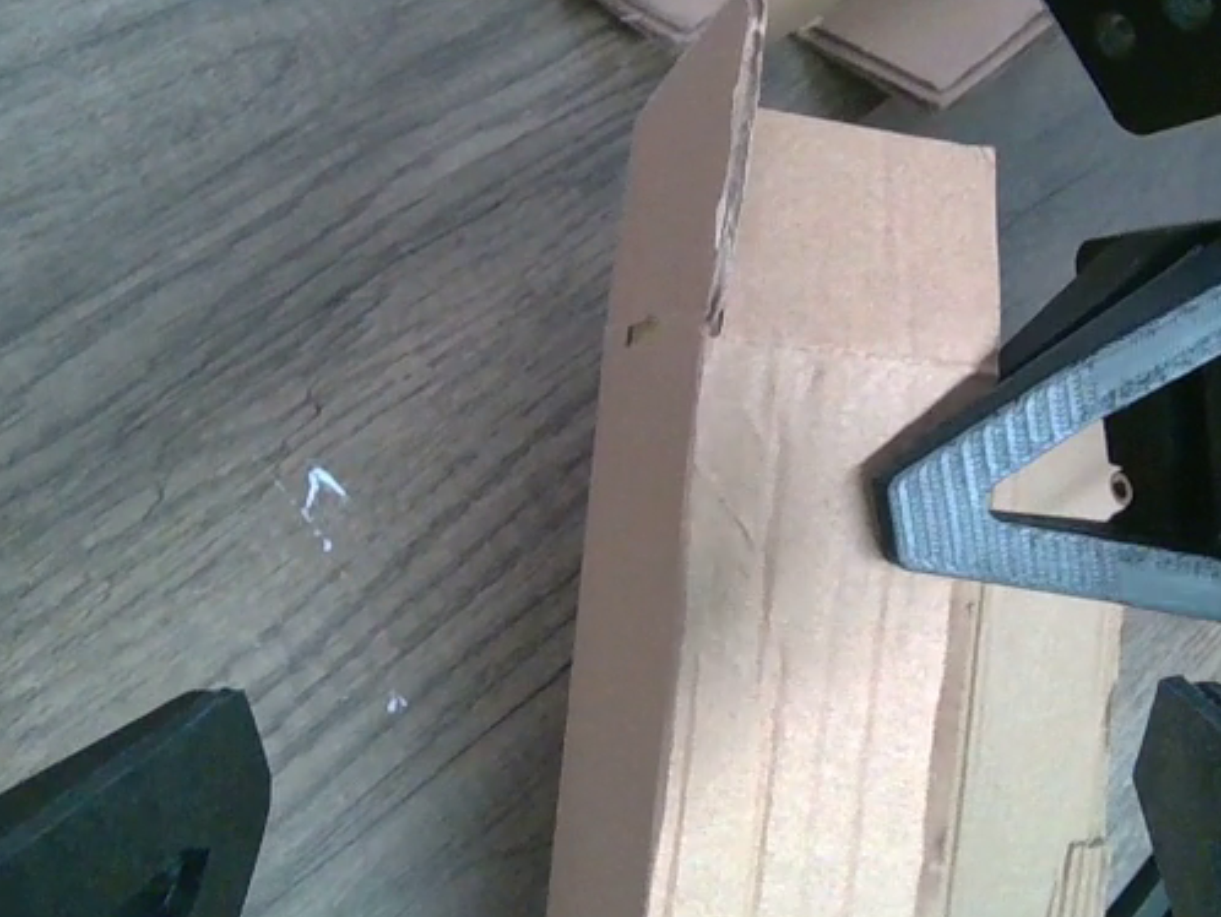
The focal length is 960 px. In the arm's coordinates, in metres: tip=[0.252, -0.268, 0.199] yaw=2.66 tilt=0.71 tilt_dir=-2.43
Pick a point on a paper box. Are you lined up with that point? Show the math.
Paper box: at (837, 763)
Spot straight below the gripper: (577, 690)
Gap right in the picture ~ 0.034 m
Gap up in the picture ~ -0.009 m
Picture right, in the arm's axes = (cos(yaw), sin(yaw)) = (cos(2.66), sin(2.66)) = (-0.886, 0.463)
Picture up, in the arm's axes = (-sin(yaw), cos(yaw)) = (-0.463, -0.886)
Move = gap right * picture right + gap up * picture up = 0.034 * (-0.886, 0.463) + (-0.009) * (-0.463, -0.886) = (-0.026, 0.024) m
Target = tip + move = (0.252, -0.268) + (-0.026, 0.024) = (0.226, -0.244) m
Length of the move = sqrt((-0.026)**2 + 0.024**2) = 0.035 m
Lined up (within 0.02 m)? 0.035 >= 0.02, so no
